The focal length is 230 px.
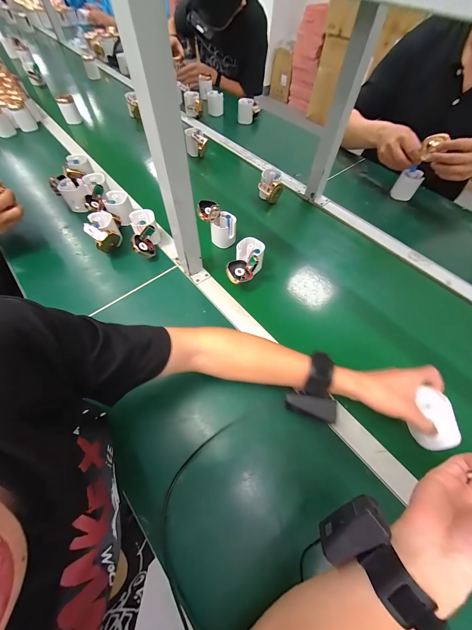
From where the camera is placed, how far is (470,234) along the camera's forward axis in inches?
26.84

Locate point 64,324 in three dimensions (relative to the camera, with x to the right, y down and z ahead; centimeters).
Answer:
(-17.2, 1.0, 23.2)

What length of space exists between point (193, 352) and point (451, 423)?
377 mm

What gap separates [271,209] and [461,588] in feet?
2.451

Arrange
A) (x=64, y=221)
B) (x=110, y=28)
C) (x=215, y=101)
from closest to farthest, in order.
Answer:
1. (x=215, y=101)
2. (x=64, y=221)
3. (x=110, y=28)

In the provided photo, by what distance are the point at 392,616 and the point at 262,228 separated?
70.0 cm

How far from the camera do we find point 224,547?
0.322 m

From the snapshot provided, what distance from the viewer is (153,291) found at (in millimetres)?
522

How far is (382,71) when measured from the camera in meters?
0.754

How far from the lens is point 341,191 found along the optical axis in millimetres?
738

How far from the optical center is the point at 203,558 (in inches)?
12.39

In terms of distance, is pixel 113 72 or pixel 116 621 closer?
pixel 116 621

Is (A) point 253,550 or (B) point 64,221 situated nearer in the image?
(A) point 253,550

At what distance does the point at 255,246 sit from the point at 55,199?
112.8 cm

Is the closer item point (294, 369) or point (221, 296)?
point (294, 369)

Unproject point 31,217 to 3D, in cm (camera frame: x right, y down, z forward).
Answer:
(-97.0, -46.1, 110.2)

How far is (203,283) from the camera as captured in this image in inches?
20.78

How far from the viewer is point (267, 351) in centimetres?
33.6

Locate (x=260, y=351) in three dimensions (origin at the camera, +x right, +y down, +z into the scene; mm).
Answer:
(36, 53, 336)

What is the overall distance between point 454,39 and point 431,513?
1076 mm

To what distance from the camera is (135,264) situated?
556 millimetres

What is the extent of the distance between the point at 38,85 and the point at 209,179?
116.4 centimetres

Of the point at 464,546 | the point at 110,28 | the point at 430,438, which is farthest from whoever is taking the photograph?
the point at 110,28
